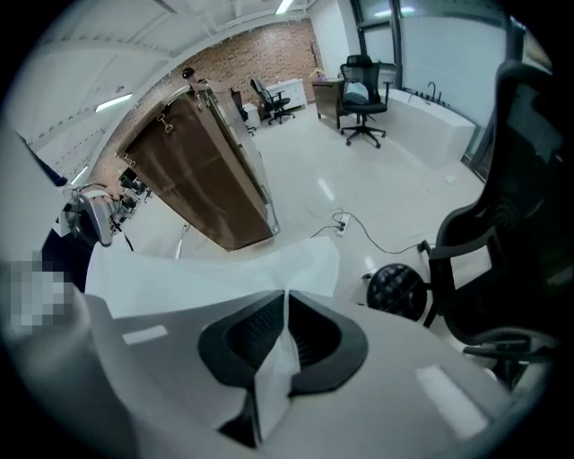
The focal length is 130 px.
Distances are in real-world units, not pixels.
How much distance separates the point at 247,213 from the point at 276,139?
2.051 metres

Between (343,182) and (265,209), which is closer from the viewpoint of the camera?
(265,209)

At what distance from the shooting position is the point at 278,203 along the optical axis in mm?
1330

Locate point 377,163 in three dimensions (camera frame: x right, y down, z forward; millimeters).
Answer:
(993, -683, 1286)

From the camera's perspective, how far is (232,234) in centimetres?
81.8

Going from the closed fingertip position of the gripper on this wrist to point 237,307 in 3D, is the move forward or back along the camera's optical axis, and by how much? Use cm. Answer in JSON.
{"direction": "back", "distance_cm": 3.8}

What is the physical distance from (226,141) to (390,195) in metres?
1.327

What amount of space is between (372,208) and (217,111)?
1249 millimetres

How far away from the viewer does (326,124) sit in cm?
209.2

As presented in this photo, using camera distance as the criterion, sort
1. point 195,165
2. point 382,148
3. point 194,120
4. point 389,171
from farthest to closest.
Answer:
point 382,148 → point 389,171 → point 195,165 → point 194,120

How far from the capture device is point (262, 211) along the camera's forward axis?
865 mm

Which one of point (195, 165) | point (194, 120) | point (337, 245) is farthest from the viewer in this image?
point (337, 245)

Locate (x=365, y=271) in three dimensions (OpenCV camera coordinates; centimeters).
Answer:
(51.9, 31.5, 81.7)

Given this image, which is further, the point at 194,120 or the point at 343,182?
the point at 343,182

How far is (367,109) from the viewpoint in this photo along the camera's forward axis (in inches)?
44.39

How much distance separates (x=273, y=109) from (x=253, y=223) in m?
3.065

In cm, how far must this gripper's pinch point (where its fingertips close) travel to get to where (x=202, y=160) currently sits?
54.6

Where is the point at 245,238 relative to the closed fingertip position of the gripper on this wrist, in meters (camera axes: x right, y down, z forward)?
(-0.283, 0.044, 0.781)

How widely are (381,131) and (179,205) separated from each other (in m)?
2.364

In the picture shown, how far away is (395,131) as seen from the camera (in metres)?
1.304

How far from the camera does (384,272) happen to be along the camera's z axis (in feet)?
1.977

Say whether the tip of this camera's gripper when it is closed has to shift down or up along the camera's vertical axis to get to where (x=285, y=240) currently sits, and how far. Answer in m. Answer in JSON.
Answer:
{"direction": "down", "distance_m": 0.079}

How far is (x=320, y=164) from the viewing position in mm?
1488

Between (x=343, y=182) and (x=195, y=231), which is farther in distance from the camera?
(x=195, y=231)

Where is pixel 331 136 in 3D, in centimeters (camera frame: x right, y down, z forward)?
(64.9, -132.8, 179.1)

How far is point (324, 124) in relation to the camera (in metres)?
2.103

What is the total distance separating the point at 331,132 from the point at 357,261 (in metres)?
2.013
